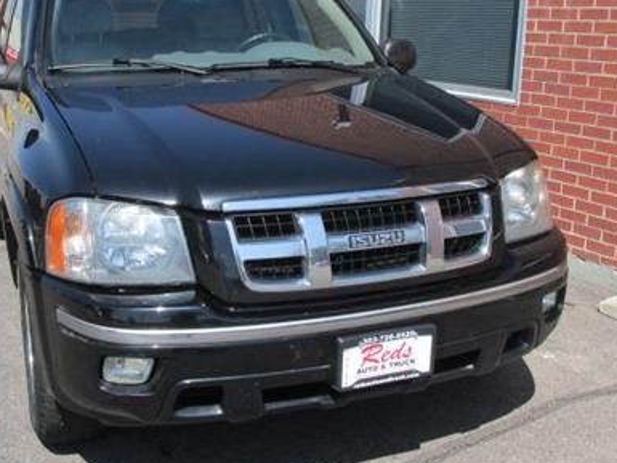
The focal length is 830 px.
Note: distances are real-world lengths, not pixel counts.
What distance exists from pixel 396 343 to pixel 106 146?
115cm

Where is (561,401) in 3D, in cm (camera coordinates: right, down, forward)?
(109, 73, 359)

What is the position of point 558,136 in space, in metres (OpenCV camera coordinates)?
(1.57, -0.59, 5.16)

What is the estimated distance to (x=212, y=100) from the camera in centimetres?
320

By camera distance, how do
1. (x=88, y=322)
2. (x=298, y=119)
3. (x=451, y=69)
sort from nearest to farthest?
(x=88, y=322), (x=298, y=119), (x=451, y=69)

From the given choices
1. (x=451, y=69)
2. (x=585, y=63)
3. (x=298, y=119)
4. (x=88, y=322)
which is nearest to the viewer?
(x=88, y=322)

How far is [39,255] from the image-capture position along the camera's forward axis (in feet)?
8.86

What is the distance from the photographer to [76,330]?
8.31 feet

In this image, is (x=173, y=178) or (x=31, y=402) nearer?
(x=173, y=178)

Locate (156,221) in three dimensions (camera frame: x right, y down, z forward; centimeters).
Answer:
(-46, -3, 253)

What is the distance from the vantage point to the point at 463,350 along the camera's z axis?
2.85 m

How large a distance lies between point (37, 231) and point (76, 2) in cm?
149

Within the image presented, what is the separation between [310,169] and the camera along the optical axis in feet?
8.72

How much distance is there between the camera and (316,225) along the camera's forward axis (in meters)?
2.57

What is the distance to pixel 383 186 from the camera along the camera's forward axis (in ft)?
8.76

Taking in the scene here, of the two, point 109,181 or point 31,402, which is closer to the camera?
point 109,181

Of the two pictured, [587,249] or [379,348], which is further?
[587,249]

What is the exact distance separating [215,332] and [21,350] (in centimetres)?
215

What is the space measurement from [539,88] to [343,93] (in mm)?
2274

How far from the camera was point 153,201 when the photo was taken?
2524 mm

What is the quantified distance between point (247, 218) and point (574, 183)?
124 inches

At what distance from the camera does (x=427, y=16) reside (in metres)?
6.31

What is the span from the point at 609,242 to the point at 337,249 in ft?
9.38
